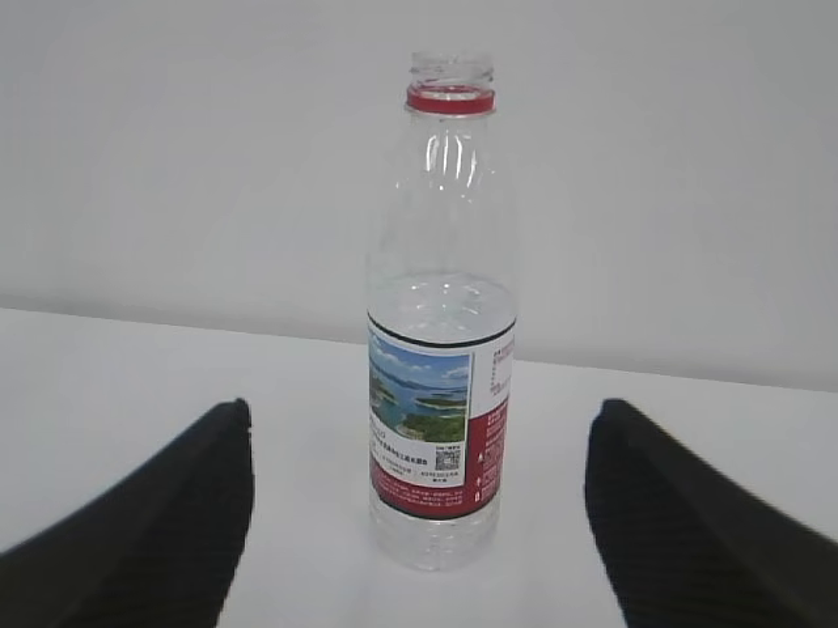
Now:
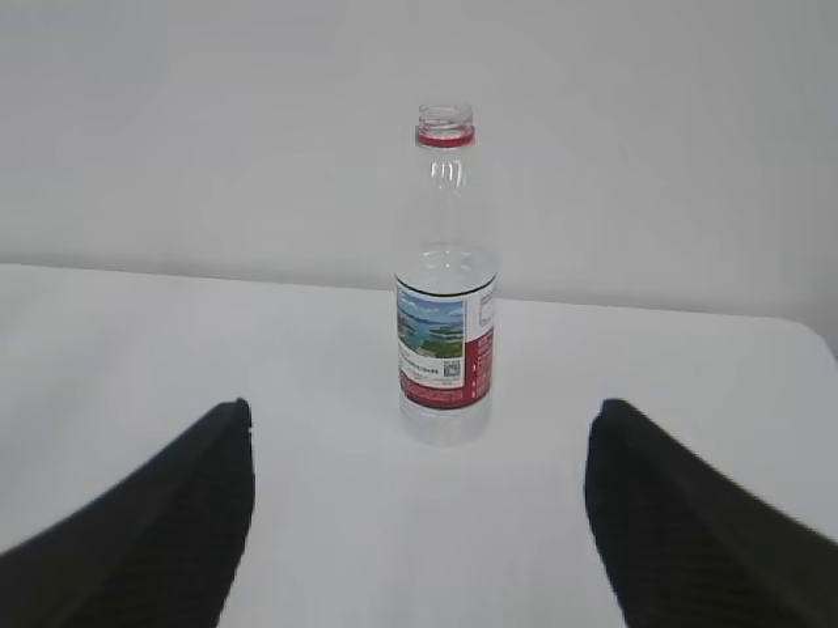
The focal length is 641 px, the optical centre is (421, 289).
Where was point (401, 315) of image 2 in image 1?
[375, 375]
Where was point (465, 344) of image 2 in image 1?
[468, 422]
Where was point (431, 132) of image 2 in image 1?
[430, 91]
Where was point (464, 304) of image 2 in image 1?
[470, 359]
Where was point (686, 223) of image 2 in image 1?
[741, 271]
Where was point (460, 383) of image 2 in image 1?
[458, 481]
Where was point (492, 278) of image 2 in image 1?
[512, 323]
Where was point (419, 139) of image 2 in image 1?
[412, 101]
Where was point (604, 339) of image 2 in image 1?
hidden
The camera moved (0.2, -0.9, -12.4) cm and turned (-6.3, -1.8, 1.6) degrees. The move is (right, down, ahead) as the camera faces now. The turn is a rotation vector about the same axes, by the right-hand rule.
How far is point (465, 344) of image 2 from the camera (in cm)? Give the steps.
Same point in image 1: (468, 422)
Lens distortion: small
Without the rotation = (468, 422) rotated by (6.3, 1.8, -1.6) degrees = (490, 349)
Parallax in x = 490 - 465 = 25 px
Pixels from centre = 490 - 421 = 69 px
Depth = (focal length · move right - pixels from centre · move ahead) / parallax = (641 · 0.2 - 69 · (-12.4)) / 25 = (128.2 - (-855.6)) / 25 = 983.8 / 25 = 39.4 cm
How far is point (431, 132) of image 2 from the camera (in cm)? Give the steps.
Same point in image 1: (430, 91)
Lens distortion: small
Without the rotation = (430, 91) rotated by (6.3, 1.8, -1.6) degrees = (444, 10)
Parallax in y = 10 - 132 = -122 px
Pixels from centre = 10 - 289 = -279 px
Depth = (focal length · move down - pixels from centre · move ahead) / parallax = (641 · (-0.9) - (-279) · (-12.4)) / (-122) = (-576.9 - 3459.6) / (-122) = -4036.5 / (-122) = 33.1 cm
